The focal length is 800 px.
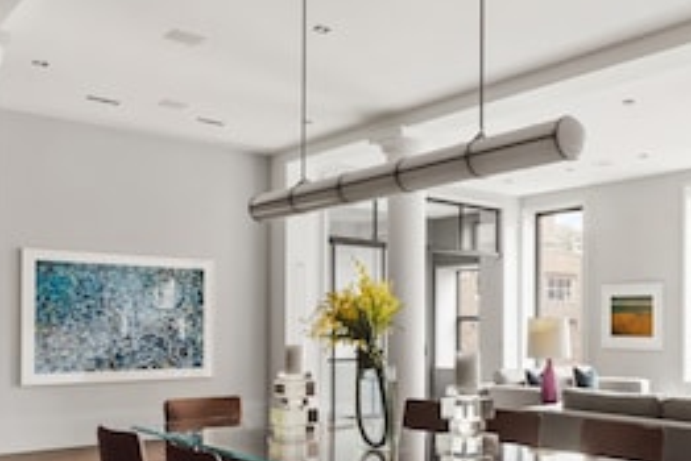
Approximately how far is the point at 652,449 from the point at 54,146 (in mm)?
6778

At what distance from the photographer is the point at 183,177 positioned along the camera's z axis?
9.05 metres

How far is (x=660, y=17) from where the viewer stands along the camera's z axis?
4911 mm

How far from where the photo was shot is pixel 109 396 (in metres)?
8.45

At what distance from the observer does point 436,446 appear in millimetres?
3222

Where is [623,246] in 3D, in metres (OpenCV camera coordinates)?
(3.69, 0.20, 10.19)

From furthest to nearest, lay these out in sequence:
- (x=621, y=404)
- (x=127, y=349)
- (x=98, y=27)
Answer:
(x=127, y=349) → (x=98, y=27) → (x=621, y=404)

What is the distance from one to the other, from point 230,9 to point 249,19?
18cm

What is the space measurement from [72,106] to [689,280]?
701 cm

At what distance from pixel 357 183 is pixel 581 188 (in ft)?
24.6

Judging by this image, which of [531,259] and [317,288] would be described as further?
[531,259]

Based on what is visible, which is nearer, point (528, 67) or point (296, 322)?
point (528, 67)

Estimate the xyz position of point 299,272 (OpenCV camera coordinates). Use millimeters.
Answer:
(-465, 502, 9239)

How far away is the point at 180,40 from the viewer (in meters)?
5.98

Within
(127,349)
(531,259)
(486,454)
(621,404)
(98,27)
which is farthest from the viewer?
(531,259)

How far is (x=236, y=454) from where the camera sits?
3.20m

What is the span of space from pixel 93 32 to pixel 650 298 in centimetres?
705

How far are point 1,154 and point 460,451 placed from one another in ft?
21.6

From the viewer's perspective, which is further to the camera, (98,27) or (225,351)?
(225,351)

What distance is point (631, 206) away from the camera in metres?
10.2

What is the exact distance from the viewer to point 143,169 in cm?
884

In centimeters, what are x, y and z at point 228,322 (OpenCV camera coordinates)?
(-123, 105, 916)

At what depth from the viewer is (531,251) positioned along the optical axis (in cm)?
1149
